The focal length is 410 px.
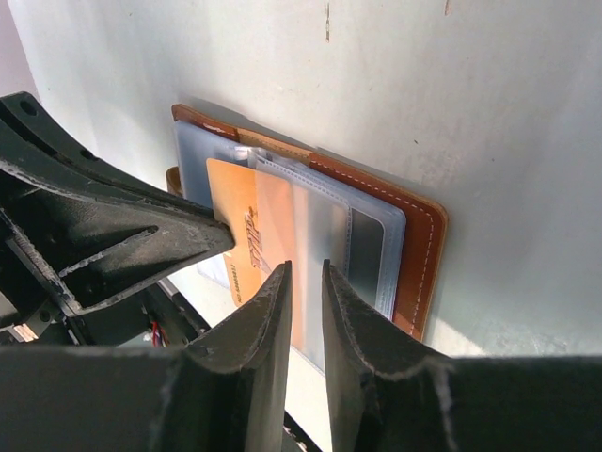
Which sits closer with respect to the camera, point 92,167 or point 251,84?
point 251,84

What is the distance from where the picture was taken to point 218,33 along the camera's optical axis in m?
0.17

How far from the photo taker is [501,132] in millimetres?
95

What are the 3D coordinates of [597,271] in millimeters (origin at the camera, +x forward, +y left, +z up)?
(90, -68, -10)

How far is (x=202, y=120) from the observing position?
0.19m

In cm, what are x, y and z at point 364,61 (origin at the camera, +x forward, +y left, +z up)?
(11.8, -1.9, 4.8)

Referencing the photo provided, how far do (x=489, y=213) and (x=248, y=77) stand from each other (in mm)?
107

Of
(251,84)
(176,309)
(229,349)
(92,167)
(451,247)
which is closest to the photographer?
(229,349)

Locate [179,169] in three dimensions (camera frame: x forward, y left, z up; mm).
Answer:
(240, 71, 33)

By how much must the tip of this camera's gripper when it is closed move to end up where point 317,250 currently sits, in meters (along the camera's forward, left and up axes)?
(0.004, -0.004, 0.008)

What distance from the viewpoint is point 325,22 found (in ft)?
0.40

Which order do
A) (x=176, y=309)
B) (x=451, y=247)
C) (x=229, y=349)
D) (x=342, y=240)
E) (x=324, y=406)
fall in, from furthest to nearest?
(x=176, y=309) → (x=324, y=406) → (x=342, y=240) → (x=451, y=247) → (x=229, y=349)

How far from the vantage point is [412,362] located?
0.07 meters

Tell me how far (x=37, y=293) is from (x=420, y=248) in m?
0.18

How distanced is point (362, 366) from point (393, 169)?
0.08 meters

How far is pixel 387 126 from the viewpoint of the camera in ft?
0.39

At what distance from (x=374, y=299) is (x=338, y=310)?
43 mm

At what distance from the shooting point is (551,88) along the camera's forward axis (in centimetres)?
8.4

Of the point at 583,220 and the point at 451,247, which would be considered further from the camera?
the point at 451,247

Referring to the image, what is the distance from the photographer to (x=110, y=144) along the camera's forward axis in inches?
13.56

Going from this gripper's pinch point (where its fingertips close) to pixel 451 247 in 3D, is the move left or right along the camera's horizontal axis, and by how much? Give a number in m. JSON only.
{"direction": "right", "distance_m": 0.042}

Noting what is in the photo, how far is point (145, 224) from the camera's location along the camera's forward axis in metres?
0.19

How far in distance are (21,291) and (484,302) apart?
0.19m

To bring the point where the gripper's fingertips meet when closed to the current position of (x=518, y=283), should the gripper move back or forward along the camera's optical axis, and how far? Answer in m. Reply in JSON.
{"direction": "back", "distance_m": 0.044}

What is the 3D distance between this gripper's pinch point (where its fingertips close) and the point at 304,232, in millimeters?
16

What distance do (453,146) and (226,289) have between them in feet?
0.64

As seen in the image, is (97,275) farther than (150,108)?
No
